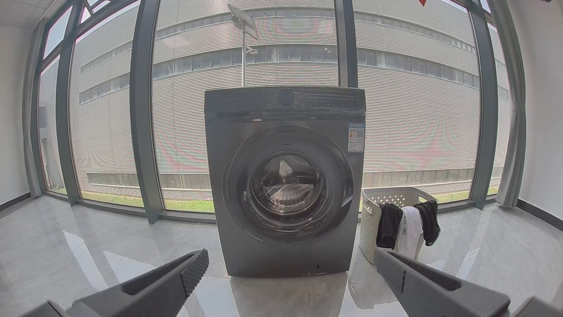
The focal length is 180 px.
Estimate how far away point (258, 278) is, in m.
0.755
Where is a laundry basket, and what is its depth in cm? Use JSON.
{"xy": [404, 196], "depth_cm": 95.6}
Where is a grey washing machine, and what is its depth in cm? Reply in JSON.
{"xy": [286, 150], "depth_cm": 63.3}
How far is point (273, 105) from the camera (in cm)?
58.7
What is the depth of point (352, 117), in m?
0.609
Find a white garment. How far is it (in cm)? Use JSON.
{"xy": [411, 229], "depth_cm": 67.6}
